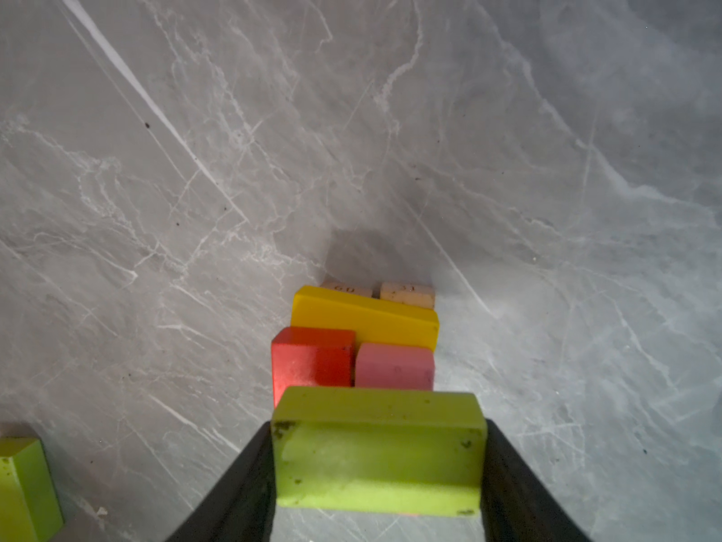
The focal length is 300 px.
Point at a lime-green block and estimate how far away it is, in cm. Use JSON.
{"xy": [371, 450], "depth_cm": 8.5}
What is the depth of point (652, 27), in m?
0.122
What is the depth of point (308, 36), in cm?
13.4
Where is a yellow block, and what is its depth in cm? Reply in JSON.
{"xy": [389, 322], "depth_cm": 12.2}
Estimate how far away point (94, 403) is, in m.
0.179
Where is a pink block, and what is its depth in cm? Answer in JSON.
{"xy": [389, 366], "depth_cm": 11.0}
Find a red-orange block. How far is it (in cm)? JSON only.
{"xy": [311, 352], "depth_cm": 11.1}
